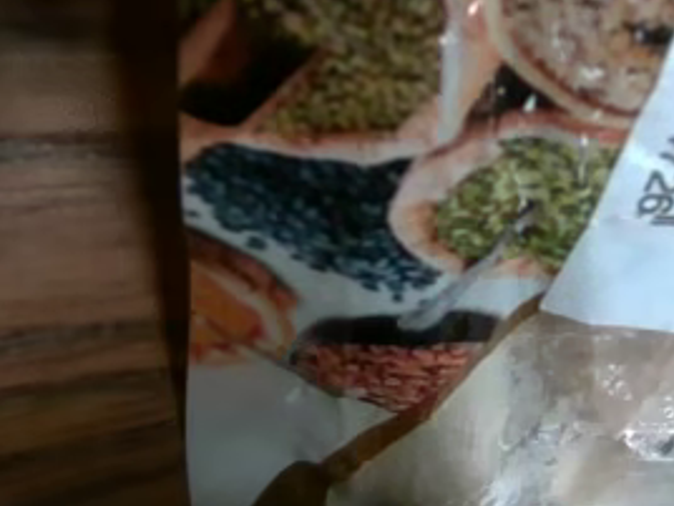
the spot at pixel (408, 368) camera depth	7.4 centimeters
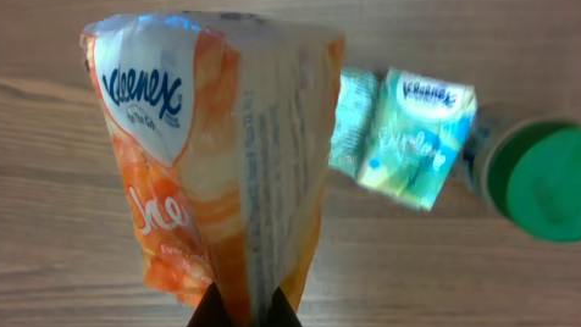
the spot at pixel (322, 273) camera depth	32.9 centimeters
